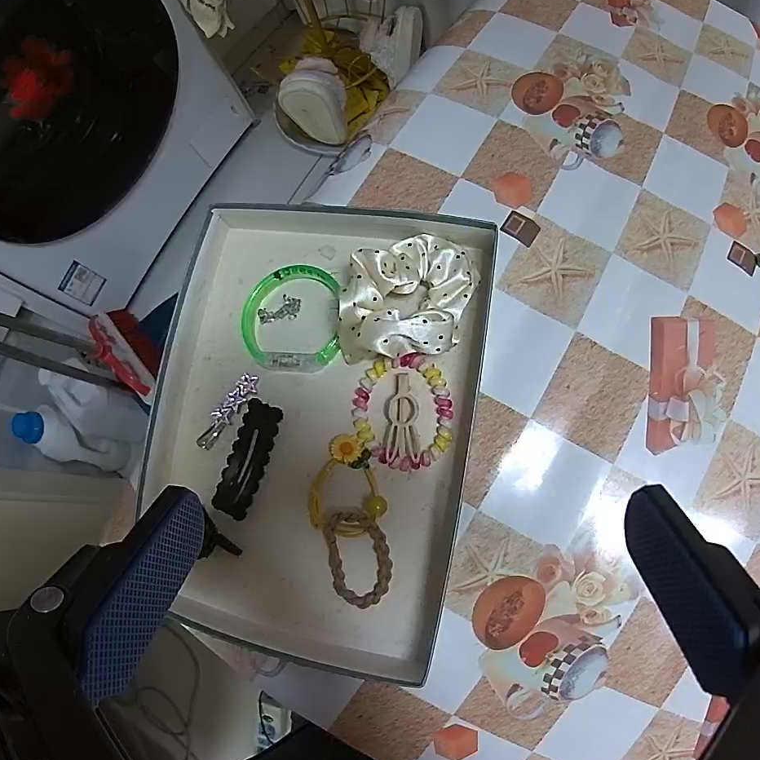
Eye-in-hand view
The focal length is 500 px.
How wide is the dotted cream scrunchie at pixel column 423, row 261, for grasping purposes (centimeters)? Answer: Approx. 8.5 cm
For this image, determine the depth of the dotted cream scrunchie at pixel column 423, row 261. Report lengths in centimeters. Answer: Approx. 31.7 cm
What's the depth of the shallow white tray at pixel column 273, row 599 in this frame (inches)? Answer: Approx. 11.7 in
